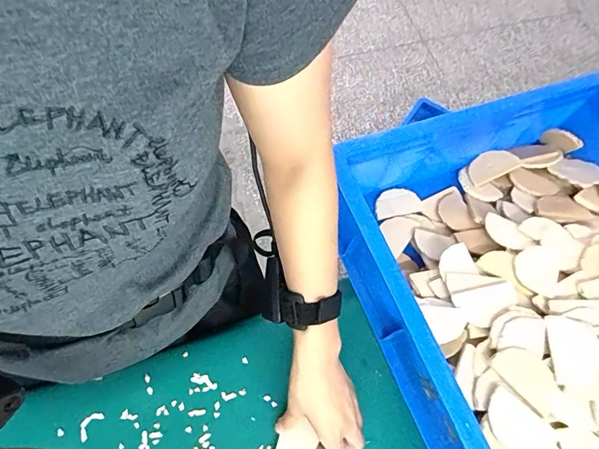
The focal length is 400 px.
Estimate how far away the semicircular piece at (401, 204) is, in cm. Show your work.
Endpoints: (375, 212), (422, 201)
Real size ≈ 6.9 cm
Size in the image = √((422 - 375)² + (212 - 201)²) = 48 px
Depth = focal length · real size / size in the image = 400 · 6.9 / 48 = 57.5 cm
